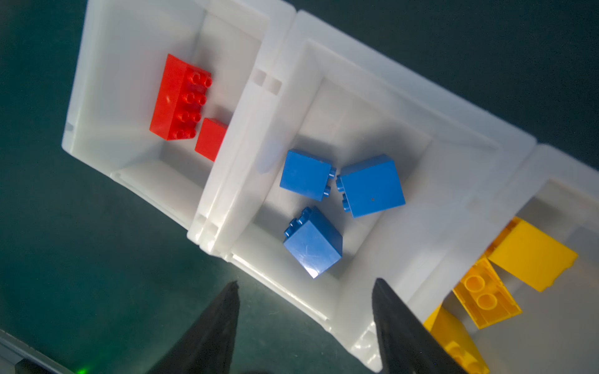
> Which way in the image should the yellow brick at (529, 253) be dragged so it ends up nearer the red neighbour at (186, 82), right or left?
Left.
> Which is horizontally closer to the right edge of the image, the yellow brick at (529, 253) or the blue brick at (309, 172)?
The yellow brick.
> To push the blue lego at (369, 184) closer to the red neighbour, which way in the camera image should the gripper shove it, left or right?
Left.
